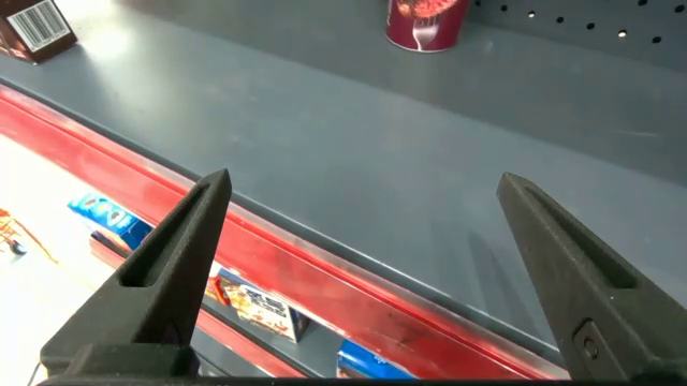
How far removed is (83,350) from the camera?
60mm

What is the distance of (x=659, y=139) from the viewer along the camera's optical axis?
0.223 m

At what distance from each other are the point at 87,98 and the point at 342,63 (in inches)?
7.37

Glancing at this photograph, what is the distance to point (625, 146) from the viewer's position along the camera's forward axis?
21.9 centimetres

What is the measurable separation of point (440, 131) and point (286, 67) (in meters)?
0.130

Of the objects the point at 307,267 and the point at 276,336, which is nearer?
the point at 307,267

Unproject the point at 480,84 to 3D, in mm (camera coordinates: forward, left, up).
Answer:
(259, -103, 81)

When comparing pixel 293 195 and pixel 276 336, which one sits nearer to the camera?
pixel 293 195

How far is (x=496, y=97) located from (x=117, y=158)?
25.6 cm

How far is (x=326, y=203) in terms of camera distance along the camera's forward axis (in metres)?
0.194

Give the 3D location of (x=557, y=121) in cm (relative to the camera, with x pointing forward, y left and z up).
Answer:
(23.3, -14.5, 4.8)

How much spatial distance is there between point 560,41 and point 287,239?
286 millimetres

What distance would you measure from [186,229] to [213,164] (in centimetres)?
12.7

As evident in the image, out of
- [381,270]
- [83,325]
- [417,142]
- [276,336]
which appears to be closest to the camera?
[83,325]

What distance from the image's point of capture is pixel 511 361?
0.472 feet

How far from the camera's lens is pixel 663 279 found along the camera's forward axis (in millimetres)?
166

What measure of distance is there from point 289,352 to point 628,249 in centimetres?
47.2

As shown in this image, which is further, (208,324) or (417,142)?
(208,324)

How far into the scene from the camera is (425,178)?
204 mm

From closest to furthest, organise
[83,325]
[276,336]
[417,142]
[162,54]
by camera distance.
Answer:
[83,325], [417,142], [162,54], [276,336]

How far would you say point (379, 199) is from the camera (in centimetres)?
19.5

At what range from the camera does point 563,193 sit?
0.197m

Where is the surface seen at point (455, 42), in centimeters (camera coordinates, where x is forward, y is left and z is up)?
(29.3, -9.6, 12.6)
